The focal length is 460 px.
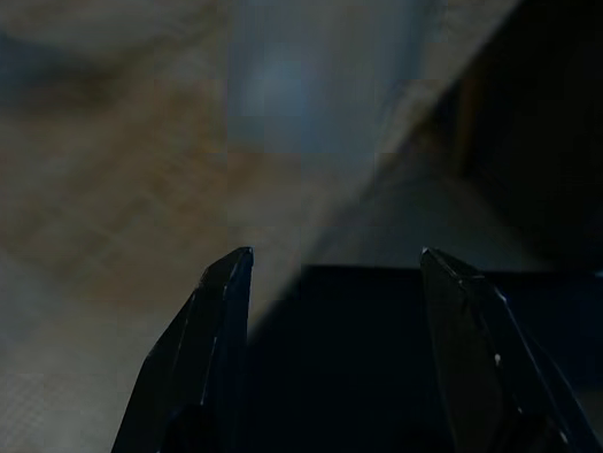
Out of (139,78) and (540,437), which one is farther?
(139,78)

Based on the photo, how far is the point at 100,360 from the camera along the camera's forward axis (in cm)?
16.6

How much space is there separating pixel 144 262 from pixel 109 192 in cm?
4.4

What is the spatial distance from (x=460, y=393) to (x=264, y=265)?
0.395 feet

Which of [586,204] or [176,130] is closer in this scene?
[176,130]

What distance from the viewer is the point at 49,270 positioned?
0.610 feet

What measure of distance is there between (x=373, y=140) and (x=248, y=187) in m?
0.074

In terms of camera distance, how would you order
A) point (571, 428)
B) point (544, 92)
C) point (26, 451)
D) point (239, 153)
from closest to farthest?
point (571, 428) → point (26, 451) → point (239, 153) → point (544, 92)

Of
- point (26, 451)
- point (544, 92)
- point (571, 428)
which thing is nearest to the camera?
point (571, 428)

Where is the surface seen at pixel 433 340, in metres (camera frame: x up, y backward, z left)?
(-0.025, -0.100, -0.029)

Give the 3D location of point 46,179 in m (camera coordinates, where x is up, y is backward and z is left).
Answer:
(0.022, -0.213, 0.121)

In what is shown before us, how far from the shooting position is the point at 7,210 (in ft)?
0.661

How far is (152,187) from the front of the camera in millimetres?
214

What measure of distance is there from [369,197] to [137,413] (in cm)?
17.3

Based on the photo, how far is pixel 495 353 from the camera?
7.3 centimetres

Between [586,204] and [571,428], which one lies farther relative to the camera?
[586,204]

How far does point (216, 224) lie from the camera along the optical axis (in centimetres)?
20.4

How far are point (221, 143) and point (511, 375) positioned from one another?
0.191m

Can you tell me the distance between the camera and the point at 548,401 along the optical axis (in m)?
0.066

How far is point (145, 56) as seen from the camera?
27.1 cm

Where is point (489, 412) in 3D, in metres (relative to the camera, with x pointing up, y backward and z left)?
(-0.029, -0.072, -0.030)

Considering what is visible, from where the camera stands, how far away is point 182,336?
7.7 centimetres

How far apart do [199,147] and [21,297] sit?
0.342ft
